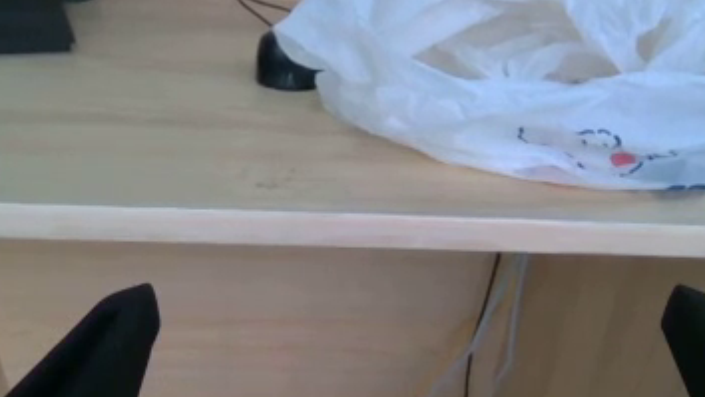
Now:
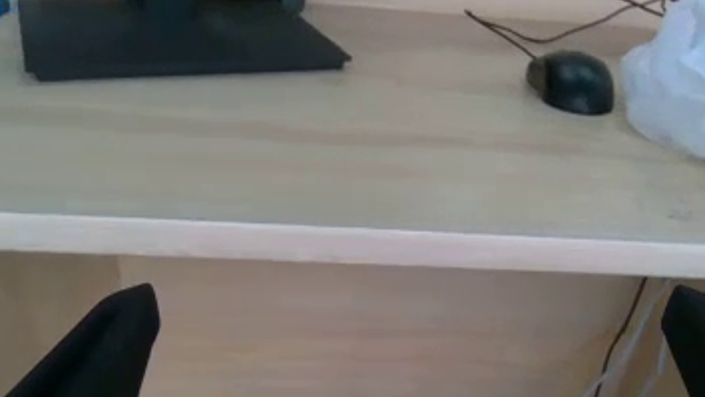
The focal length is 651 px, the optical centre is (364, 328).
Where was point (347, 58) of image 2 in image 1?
[72, 40]
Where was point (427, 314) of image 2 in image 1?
[281, 300]
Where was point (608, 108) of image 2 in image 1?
[311, 84]
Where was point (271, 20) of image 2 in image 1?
[24, 5]
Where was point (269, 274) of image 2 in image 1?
[117, 260]
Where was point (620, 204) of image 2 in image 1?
[222, 172]
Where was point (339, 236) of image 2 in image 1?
out of view
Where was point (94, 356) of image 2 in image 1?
on the gripper
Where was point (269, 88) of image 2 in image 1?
out of view
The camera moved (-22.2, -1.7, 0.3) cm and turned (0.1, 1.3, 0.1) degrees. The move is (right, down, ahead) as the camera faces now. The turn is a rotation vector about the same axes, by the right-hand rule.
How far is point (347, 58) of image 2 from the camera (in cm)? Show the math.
In image 1: (72, 40)
Lens distortion: small
Without the rotation = (72, 40) rotated by (-0.1, -1.3, -0.1) degrees = (54, 39)
Shift in x = 54 - 347 = -293 px
Pixels from centre = 54 - 364 = -310 px
Depth = (focal length * move right - pixels from centre * move ahead) / shift = (651 * (-22.2) - (-310) * 0.3) / (-293) = (-14452.2 - (-93)) / (-293) = -14359.2 / (-293) = 49.0 cm
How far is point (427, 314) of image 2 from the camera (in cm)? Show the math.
In image 1: (281, 300)
Lens distortion: small
Without the rotation = (281, 300) rotated by (-0.1, -1.3, -0.1) degrees = (266, 301)
Shift in x = 266 - 427 = -161 px
Pixels from centre = 266 - 364 = -98 px
Depth = (focal length * move right - pixels from centre * move ahead) / shift = (651 * (-22.2) - (-98) * 0.3) / (-161) = (-14452.2 - (-29.4)) / (-161) = -14422.8 / (-161) = 89.6 cm
